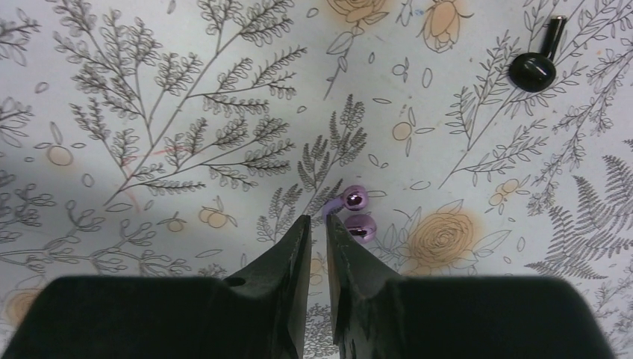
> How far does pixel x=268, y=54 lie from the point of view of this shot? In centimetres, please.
12.7
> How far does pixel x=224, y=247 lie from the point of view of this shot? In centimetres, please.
16.9
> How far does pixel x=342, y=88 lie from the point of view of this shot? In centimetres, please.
13.8
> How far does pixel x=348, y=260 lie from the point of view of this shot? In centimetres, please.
9.0
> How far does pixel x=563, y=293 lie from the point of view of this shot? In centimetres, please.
3.2
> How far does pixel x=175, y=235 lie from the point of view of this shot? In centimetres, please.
16.1
